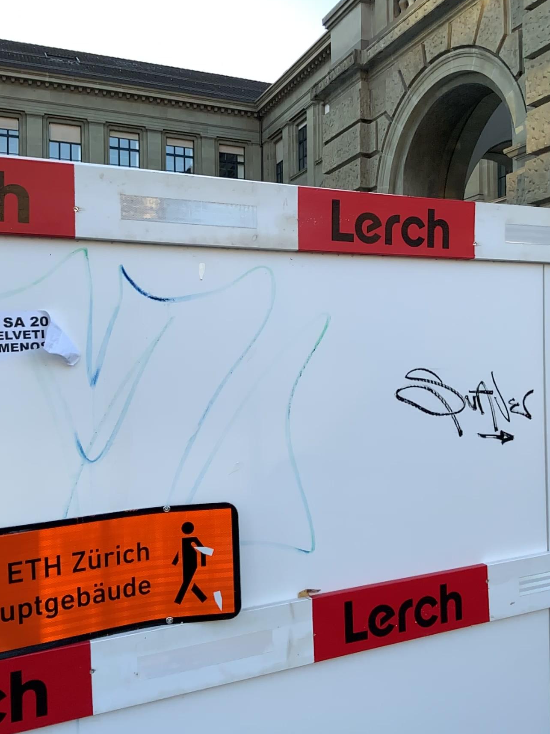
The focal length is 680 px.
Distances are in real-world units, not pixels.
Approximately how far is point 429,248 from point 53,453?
102 cm

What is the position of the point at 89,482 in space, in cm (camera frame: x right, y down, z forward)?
(-38, 24, 142)

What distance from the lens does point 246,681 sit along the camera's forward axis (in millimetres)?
1543

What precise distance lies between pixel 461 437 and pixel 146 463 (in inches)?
32.6

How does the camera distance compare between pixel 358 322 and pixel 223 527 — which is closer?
pixel 223 527

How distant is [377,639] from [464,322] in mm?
827

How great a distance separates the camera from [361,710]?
1664 mm

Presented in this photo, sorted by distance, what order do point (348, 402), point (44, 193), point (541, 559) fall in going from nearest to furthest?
point (44, 193), point (348, 402), point (541, 559)

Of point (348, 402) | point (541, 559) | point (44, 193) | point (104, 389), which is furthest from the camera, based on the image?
point (541, 559)

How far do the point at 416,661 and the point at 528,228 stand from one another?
1.17 meters

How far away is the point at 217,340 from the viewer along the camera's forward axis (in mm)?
1511

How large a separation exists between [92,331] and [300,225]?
53 centimetres

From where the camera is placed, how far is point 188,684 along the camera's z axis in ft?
4.83

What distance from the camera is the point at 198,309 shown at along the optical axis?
4.89 ft

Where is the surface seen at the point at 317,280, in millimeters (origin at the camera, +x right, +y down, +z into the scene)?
(99, -205, 1607)

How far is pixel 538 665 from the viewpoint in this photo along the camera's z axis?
74.3 inches

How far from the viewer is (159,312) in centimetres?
147

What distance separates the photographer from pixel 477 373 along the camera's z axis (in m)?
1.81

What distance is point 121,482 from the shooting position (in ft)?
4.74

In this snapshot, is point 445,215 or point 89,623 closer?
point 89,623

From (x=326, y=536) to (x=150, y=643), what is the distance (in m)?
0.45

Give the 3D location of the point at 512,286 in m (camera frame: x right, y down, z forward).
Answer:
(0.65, -0.22, 1.85)

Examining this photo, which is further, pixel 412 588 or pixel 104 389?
pixel 412 588
